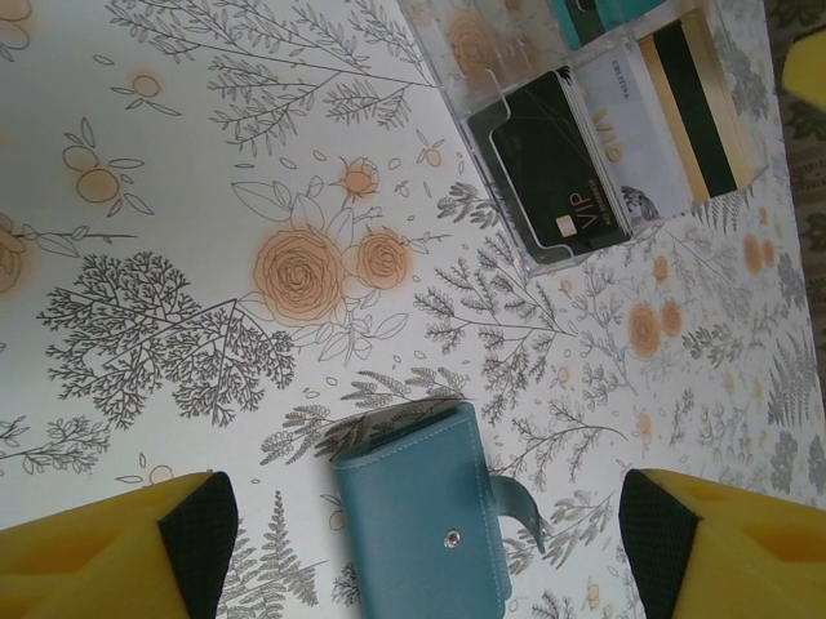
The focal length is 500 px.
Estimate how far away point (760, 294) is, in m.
0.49
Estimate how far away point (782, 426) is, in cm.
49.1
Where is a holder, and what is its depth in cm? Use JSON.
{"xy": [420, 522], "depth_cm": 21.5}
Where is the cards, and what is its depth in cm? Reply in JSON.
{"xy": [555, 176], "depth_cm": 26.2}
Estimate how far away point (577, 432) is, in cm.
30.7
